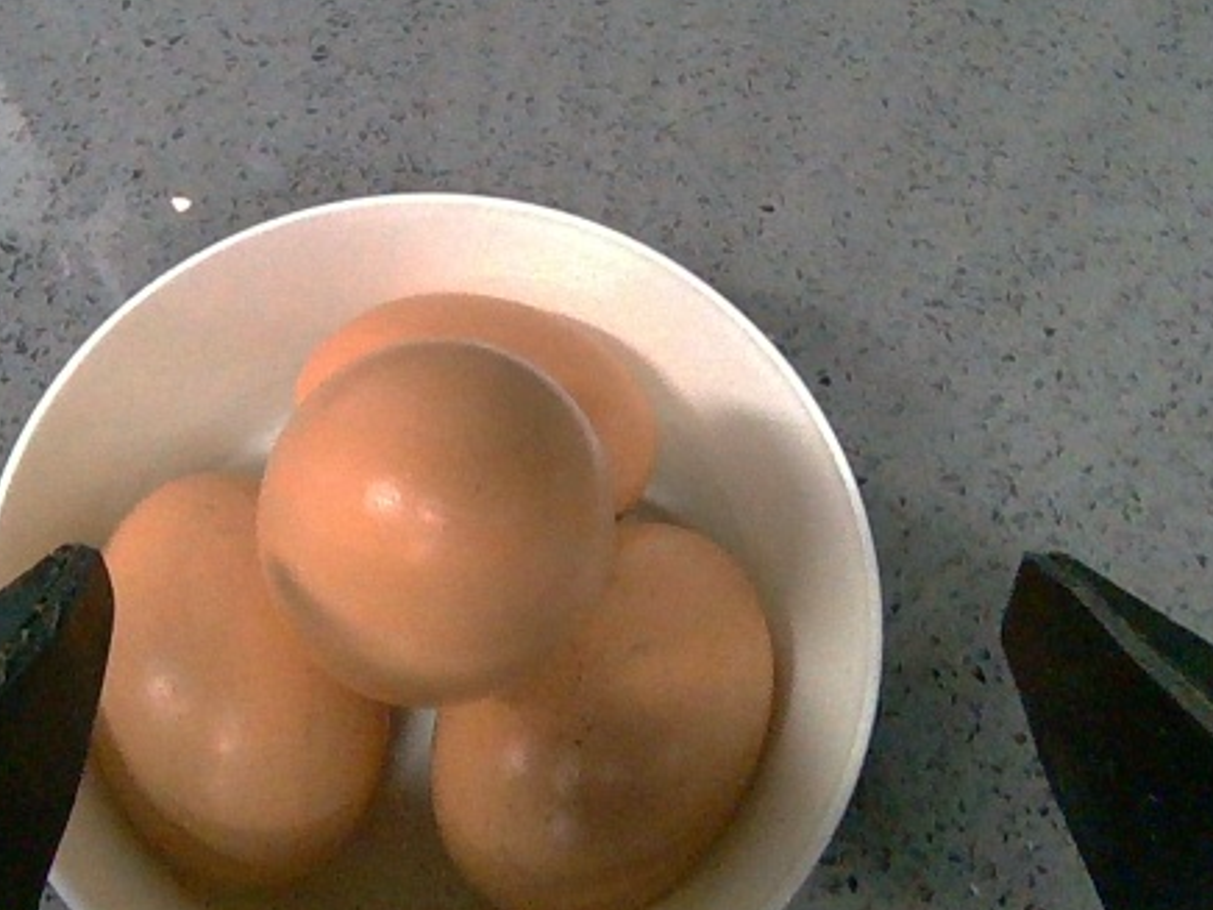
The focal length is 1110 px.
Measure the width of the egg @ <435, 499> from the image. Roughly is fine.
I'd say 4 cm.
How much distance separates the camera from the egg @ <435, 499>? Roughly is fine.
11 cm from the camera.
